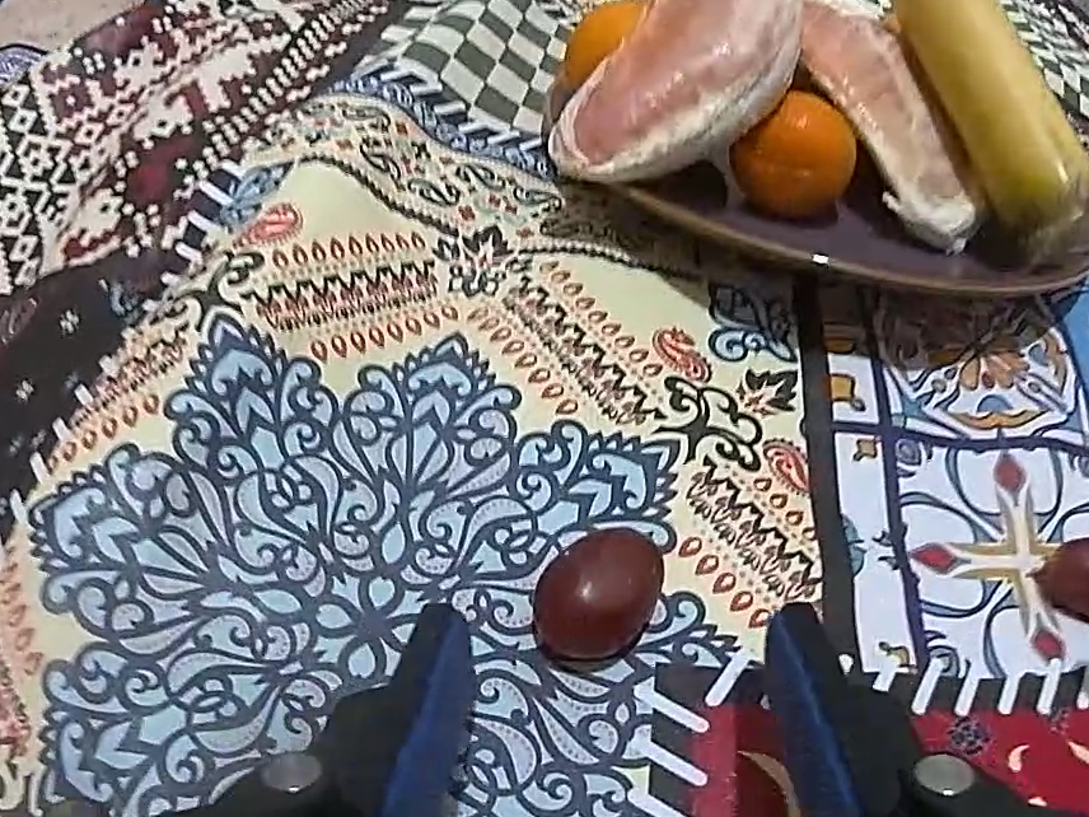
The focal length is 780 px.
- the small dark red fruit near (596, 596) physical width: 2 centimeters.
- camera proximity the brown plate near (850, 228) vs the small dark red fruit near (596, 596): The small dark red fruit.
- distance from camera to the patchwork cloth near (242, 332): 15 centimeters.
- spatial distance the small dark red fruit near (596, 596) to the brown plate near (850, 228): 15 centimeters.
